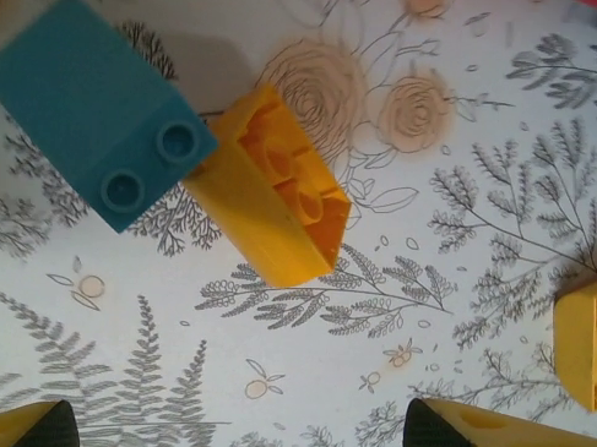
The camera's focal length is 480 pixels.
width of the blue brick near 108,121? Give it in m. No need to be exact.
0.03 m
